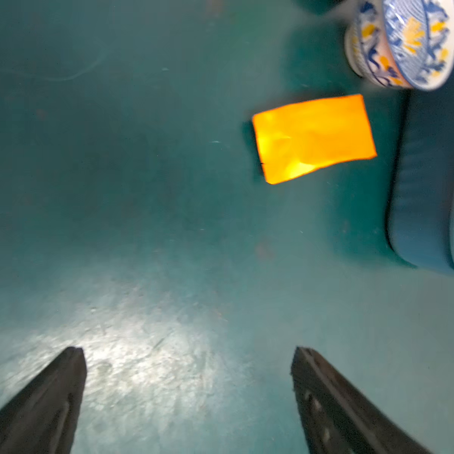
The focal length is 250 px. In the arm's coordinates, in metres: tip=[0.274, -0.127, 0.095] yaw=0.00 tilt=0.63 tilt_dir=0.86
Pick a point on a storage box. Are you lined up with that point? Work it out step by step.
Storage box: pixel (420, 176)
Spot straight below the gripper: (136, 300)
Error right in the picture ≈ 0.293 m
Error up in the picture ≈ 0.093 m
Picture right, in the arm's axes = (cos(yaw), sin(yaw)) = (cos(0.00), sin(0.00)) = (1.000, 0.000)
Picture up, in the arm's axes = (-sin(yaw), cos(yaw)) = (0.000, 1.000)
Move = error right * picture right + error up * picture up = 0.293 * (1.000, 0.000) + 0.093 * (0.000, 1.000) = (0.293, 0.093) m
Target = tip + move = (0.274, -0.127) + (0.293, 0.093) = (0.567, -0.034) m
Distance to move = sqrt(0.293^2 + 0.093^2) = 0.307 m
Lined up (within 0.02 m)? 0.307 >= 0.02, so no
